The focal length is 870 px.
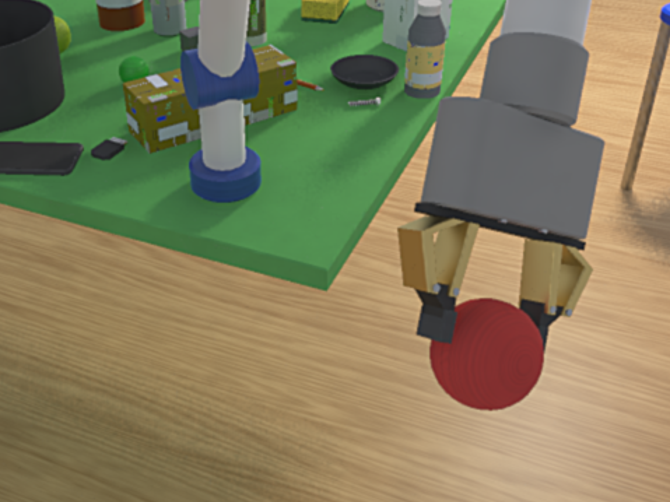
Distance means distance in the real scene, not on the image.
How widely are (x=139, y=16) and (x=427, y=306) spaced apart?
1024mm

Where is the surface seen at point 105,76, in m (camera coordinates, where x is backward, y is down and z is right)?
(-1.239, -0.255, -0.334)

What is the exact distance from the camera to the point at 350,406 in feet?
5.305

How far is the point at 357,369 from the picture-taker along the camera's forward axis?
1.693 meters

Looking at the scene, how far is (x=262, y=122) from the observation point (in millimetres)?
1130

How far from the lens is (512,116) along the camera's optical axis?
1.662 feet

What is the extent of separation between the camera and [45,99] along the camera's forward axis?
1.125 metres

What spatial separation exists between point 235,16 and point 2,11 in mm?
536

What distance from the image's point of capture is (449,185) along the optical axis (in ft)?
1.631

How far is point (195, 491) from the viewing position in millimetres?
1449

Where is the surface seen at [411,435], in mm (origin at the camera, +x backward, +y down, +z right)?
(-1566, 326, 134)

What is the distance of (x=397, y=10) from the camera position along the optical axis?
50.78 inches

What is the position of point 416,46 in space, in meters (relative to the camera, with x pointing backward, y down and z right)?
(-1.147, -0.267, 0.105)

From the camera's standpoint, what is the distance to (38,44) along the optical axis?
108.1cm
